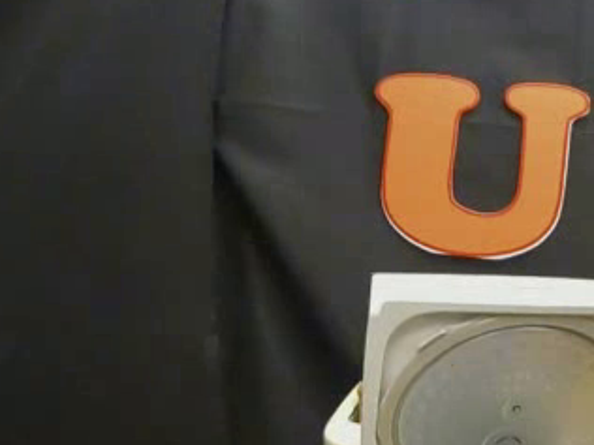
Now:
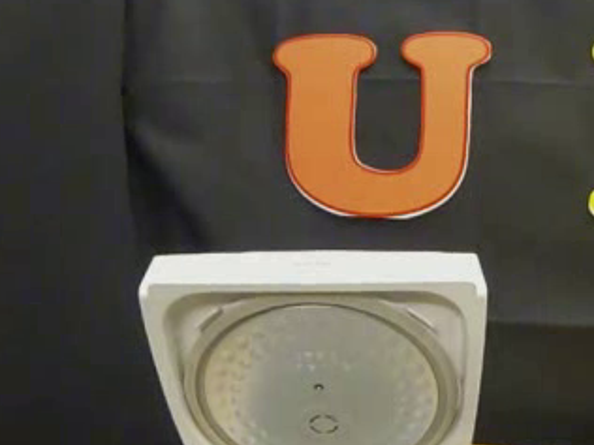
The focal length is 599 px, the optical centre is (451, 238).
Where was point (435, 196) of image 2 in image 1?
[528, 239]
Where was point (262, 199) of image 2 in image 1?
[351, 232]
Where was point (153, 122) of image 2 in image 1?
[242, 145]
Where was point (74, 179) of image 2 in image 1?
[157, 192]
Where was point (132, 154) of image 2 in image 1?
[219, 175]
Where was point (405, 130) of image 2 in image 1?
[503, 174]
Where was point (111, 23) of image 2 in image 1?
[208, 36]
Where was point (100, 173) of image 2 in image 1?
[184, 190]
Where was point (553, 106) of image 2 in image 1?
out of view
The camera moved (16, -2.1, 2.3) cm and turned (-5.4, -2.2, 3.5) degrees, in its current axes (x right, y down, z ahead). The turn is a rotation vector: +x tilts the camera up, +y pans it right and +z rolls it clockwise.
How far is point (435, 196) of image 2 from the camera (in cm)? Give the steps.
Same point in image 1: (528, 239)
Lens distortion: too large to triangulate
Estimated depth ≈ 81.6 cm
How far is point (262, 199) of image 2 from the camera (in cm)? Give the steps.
Same point in image 1: (351, 232)
Lens distortion: too large to triangulate
Estimated depth ≈ 83.3 cm
